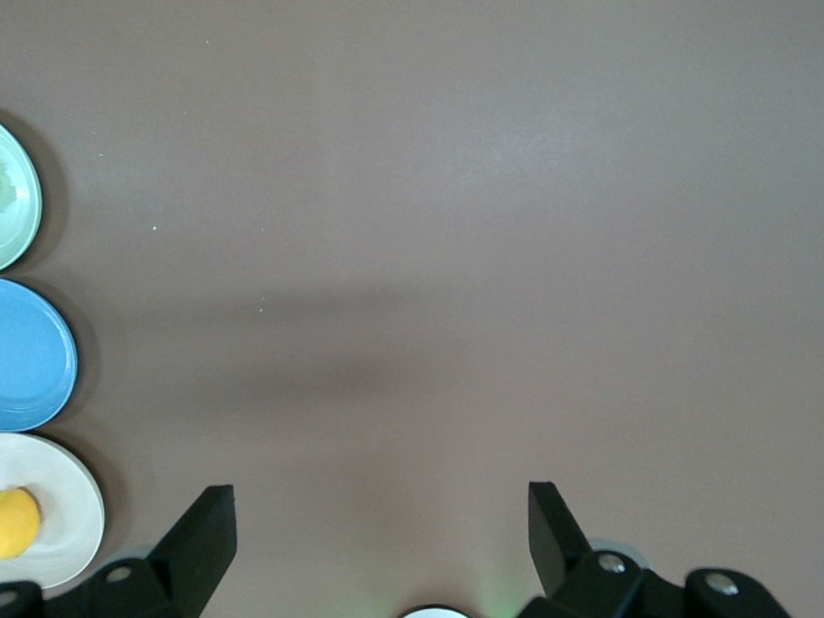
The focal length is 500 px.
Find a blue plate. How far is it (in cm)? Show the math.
Location: (39, 350)
Edge pixels: (38, 295), (38, 425)
Size in the image = 425 − 295 = 130 px
True size ≈ 16.6 cm
Distance = focal length × true size / size in the image = 500 × 16.6 / 130 = 63.8 cm
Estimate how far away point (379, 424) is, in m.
0.629
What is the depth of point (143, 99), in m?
0.564
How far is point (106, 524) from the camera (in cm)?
67.1
